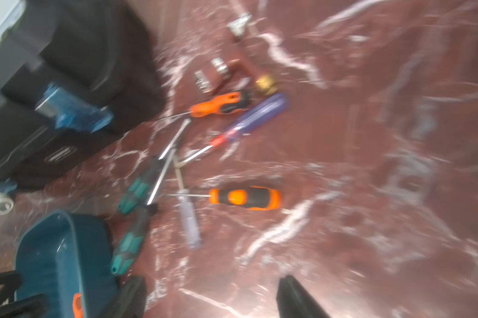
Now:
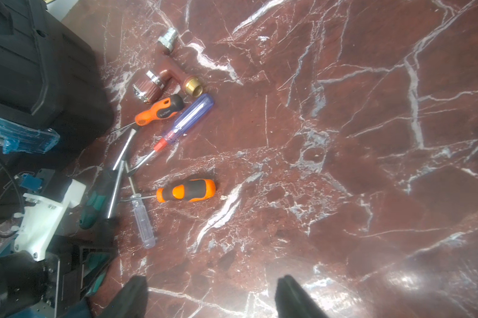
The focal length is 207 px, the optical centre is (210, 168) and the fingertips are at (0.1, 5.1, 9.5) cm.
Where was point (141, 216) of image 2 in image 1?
[188, 214]
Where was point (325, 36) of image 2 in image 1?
[443, 45]
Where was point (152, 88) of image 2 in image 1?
[216, 78]
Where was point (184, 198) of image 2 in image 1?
[243, 205]
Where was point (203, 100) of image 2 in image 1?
[276, 100]
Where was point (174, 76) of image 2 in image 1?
[244, 68]
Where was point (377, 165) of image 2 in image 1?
out of view
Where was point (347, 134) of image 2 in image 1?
[459, 166]
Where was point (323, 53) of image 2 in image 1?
[437, 65]
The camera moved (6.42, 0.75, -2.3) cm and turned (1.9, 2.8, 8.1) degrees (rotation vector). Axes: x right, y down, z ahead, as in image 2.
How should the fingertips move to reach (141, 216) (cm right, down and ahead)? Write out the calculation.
In image 1: (188, 214)
Lens distortion: small
Without the rotation = (188, 214) rotated by (-1.9, -2.8, -8.1) degrees = (185, 225)
Parallax in x = 185 − 141 = 44 px
Pixels from centre = 185 − 210 = -25 px
Depth = (focal length × move right − pixels from centre × move ahead) / parallax = (207 × 6.42 − (-25) × (-2.3)) / 44 = (1328.94 − 57.5) / 44 = 1271.44 / 44 = 28.9 cm
Right of the camera ≈ -9.5 cm
Down from the camera ≈ 6.2 cm
Offset = (right, down, depth) − fingertips = (-9.5, 6.2, 28.9) − (0.1, 5.1, 9.5) = (-9.6, 1.1, 19.4) cm
Would closing now pinch that exact spot? no
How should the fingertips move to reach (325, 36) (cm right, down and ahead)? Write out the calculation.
In image 1: (443, 45)
Lens distortion: small
Without the rotation = (443, 45) rotated by (-1.9, -2.8, -8.1) degrees = (400, 31)
Parallax in x = 400 − 325 = 75 px
Pixels from centre = 400 − 210 = 190 px
Depth = (focal length × move right − pixels from centre × move ahead) / parallax = (207 × 6.42 − 190 × (-2.3)) / 75 = (1328.94 − (-437)) / 75 = 1765.94 / 75 = 23.5 cm
Right of the camera ≈ 13.1 cm
Down from the camera ≈ -14.0 cm
Offset = (right, down, depth) − fingertips = (13.1, -14.0, 23.5) − (0.1, 5.1, 9.5) = (13.0, -19.1, 14.0) cm
Would closing now pinch that exact spot? no
